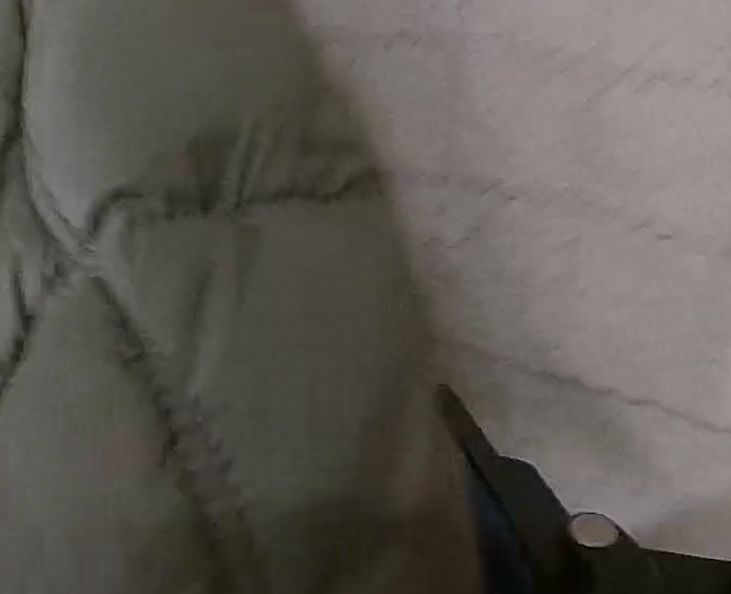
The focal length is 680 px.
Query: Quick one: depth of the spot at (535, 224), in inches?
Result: Looks like 5.5 in.
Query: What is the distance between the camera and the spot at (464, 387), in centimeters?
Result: Close to 14.0 cm.
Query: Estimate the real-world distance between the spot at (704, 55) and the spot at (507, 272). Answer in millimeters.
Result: Straight line: 66 mm.
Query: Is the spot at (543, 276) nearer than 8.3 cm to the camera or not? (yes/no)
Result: no
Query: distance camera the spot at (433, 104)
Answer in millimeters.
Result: It's roughly 158 mm from the lens.
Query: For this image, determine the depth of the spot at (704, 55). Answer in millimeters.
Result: Somewhere near 128 mm.
